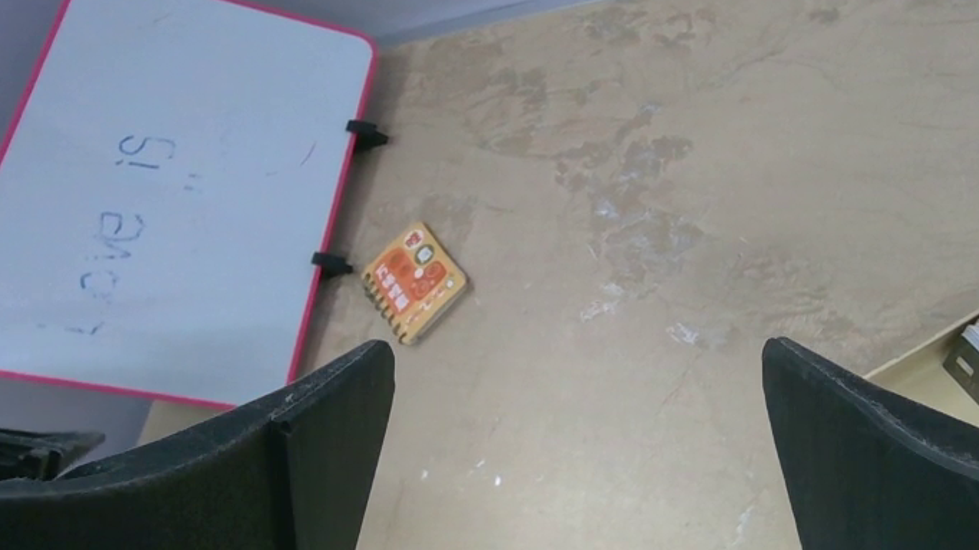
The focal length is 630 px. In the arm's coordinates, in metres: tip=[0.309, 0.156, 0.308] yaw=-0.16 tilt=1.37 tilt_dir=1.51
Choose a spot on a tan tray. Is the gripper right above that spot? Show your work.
Tan tray: pixel (915, 376)
Spot straight below the gripper: (783, 497)
Error right in the picture ≈ 0.089 m
Error up in the picture ≈ 0.065 m
Picture right, in the arm's axes = (cos(yaw), sin(yaw)) = (cos(-0.16), sin(-0.16)) = (0.987, -0.159)
Picture up, in the arm's axes = (-sin(yaw), cos(yaw)) = (0.159, 0.987)
Move = error right × picture right + error up × picture up = 0.089 × (0.987, -0.159) + 0.065 × (0.159, 0.987) = (0.098, 0.050) m
Goal = tip + move = (0.309, 0.156) + (0.098, 0.050) = (0.407, 0.206) m
Length of the move = √(0.098² + 0.050²) = 0.110 m
Lined up (within 0.02 m)? 0.110 ≥ 0.02, so no
